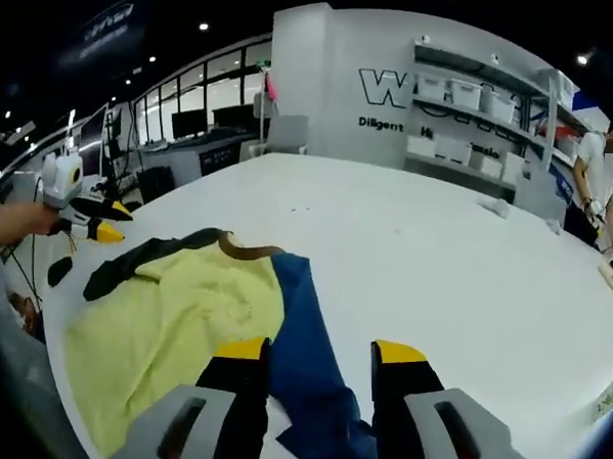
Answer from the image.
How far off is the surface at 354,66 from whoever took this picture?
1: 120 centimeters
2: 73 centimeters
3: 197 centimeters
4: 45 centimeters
3: 197 centimeters
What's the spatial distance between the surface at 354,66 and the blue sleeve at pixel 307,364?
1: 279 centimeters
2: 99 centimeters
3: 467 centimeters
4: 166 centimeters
1: 279 centimeters
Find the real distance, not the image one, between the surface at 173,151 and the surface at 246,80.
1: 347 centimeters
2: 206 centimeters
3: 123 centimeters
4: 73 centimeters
2: 206 centimeters
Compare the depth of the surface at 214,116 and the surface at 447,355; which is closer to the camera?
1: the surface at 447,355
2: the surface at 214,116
1: the surface at 447,355
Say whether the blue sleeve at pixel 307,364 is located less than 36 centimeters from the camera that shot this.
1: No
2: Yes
2: Yes
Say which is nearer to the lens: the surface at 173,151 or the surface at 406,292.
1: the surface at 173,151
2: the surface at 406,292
2: the surface at 406,292
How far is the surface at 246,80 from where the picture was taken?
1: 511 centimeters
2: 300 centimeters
2: 300 centimeters
